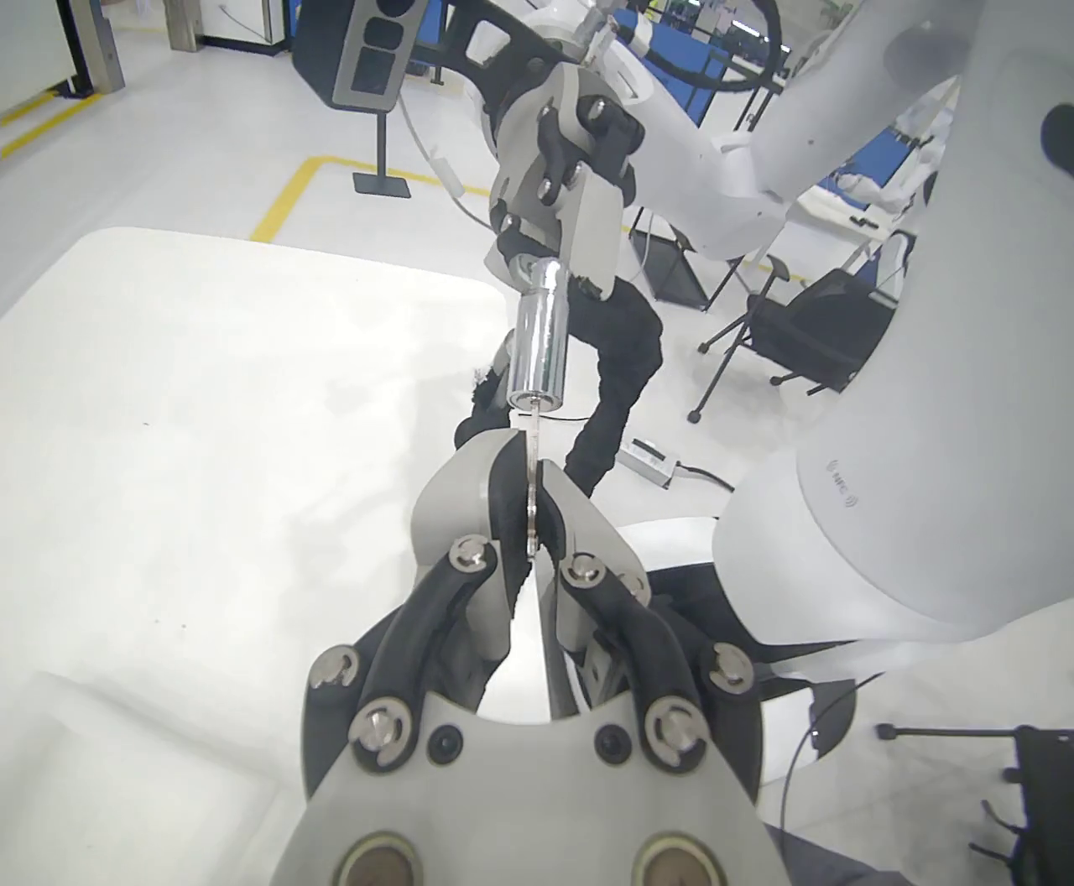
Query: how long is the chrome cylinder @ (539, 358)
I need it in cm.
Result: roughly 5 cm
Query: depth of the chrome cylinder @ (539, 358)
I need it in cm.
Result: roughly 12 cm
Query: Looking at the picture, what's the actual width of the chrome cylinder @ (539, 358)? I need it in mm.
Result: roughly 17 mm
